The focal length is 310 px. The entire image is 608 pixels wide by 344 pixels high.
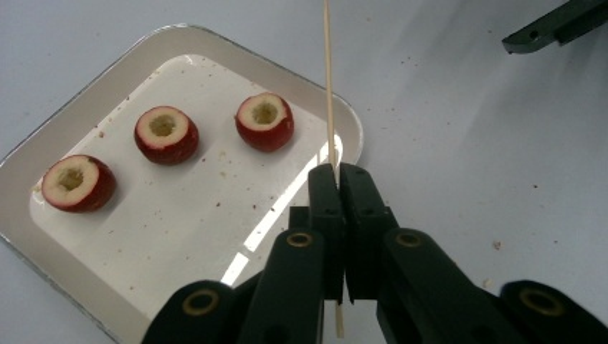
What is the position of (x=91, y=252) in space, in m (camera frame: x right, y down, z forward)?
(-0.106, 0.040, 0.153)

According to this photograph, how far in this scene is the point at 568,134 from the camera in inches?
7.09

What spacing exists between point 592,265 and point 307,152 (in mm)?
151

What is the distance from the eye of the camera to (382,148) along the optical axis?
178 millimetres

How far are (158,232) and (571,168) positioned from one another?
0.225 metres

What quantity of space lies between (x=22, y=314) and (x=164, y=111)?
11.6cm

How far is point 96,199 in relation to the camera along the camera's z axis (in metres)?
0.150

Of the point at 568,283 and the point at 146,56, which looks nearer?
the point at 568,283

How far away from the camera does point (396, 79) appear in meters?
0.198

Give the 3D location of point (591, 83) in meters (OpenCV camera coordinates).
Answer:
(0.180, -0.056, 0.194)

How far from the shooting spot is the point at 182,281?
14.7cm

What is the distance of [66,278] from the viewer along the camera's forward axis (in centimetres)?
13.8

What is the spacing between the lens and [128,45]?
211mm

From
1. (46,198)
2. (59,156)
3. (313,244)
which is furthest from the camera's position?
(59,156)

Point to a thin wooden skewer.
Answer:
(329,86)

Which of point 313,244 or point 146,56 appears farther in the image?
point 146,56

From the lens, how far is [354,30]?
0.215 meters

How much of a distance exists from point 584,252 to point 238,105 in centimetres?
19.8
